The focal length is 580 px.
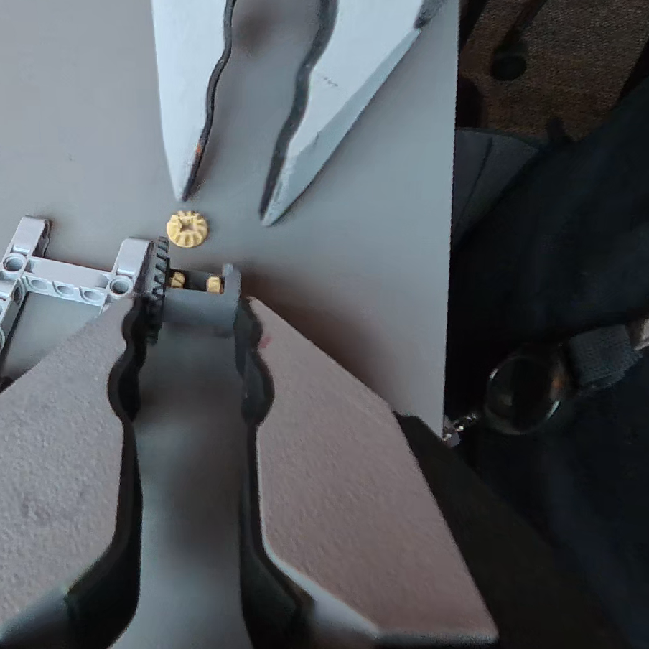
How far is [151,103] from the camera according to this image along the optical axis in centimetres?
19.6

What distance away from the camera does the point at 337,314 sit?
0.180 metres

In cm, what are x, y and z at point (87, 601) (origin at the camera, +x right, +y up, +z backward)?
(-2.8, -3.3, -6.2)

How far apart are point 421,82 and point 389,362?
107 millimetres

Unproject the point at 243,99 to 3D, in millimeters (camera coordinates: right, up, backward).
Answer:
(-31, 77, -204)

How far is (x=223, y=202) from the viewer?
0.612 ft

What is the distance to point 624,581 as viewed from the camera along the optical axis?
181 mm

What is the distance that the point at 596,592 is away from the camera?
0.610ft

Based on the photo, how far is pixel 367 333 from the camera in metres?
0.179

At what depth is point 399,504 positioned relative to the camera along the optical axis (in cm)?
8.2

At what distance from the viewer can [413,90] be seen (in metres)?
0.221

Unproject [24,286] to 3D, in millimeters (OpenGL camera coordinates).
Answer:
(-88, 11, -155)

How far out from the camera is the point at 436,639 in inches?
2.59
